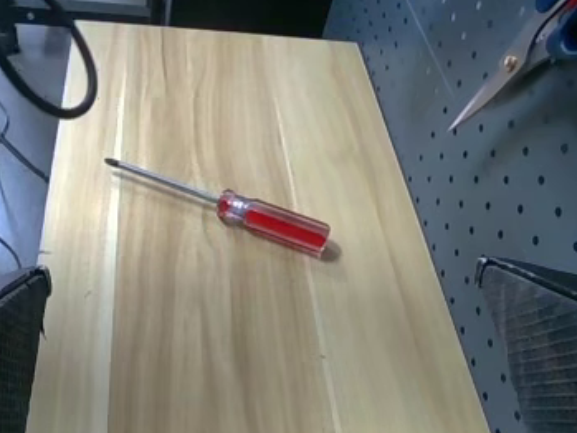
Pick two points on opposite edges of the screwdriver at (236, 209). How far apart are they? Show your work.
Actual size ≈ 18.3 cm
Edges: (104, 161), (326, 242)
Size in the image = √((326 - 104)² + (242 - 161)²) = 236 px
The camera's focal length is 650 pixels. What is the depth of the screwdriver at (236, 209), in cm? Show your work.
Distance = focal length × actual size / size in the image = 650 × 18.3 / 236 = 50.4 cm
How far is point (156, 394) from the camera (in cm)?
39.2
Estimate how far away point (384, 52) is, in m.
0.63
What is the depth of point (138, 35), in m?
0.66
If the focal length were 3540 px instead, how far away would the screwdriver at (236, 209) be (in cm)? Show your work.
Distance = focal length × actual size / size in the image = 3540 × 18.3 / 236 = 274.5 cm
